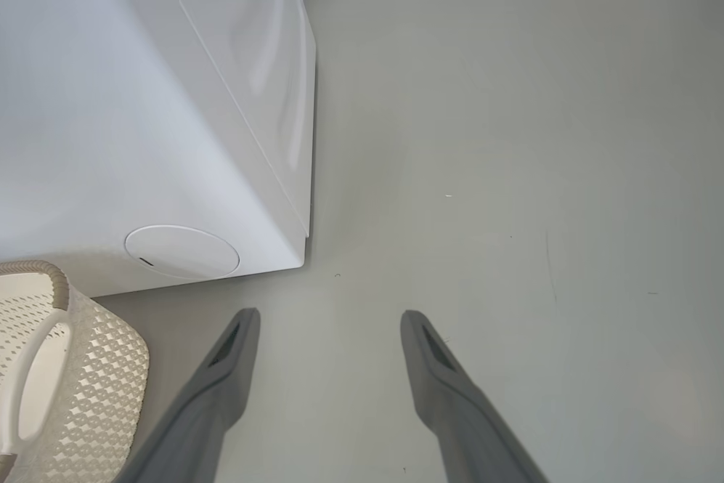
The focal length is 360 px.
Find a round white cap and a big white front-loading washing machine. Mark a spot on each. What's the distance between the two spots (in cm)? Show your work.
Round white cap: at (181, 251), depth ≈ 33.2 cm
Big white front-loading washing machine: at (109, 144), depth ≈ 22.0 cm
Offset across the image ≈ 6.4 cm
Depth offset = 33.2 - 22.0 = 11.2 cm
Total distance = √(offset across the image² + depth offset²) = √(6.4² + 11.2²) = 12.9 cm
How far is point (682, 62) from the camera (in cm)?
36.0
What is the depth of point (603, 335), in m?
0.270
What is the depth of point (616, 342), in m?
0.265
